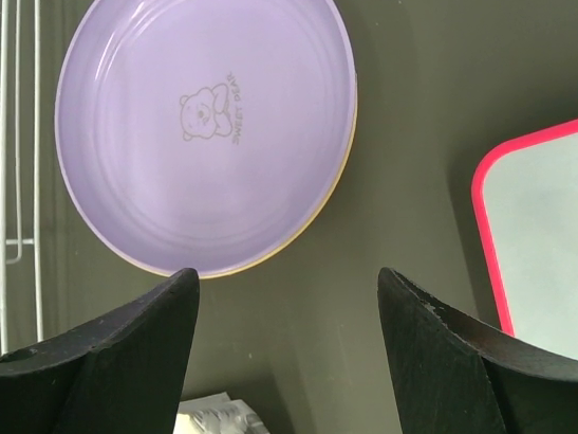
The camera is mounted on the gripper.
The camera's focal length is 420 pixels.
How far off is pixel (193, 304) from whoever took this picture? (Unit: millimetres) 140 mm
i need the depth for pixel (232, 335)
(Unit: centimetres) 27.6 cm
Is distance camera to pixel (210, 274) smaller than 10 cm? no
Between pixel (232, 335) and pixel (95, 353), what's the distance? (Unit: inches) 8.2 in
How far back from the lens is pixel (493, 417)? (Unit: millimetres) 63 mm
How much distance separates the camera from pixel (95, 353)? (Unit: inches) 2.9 in
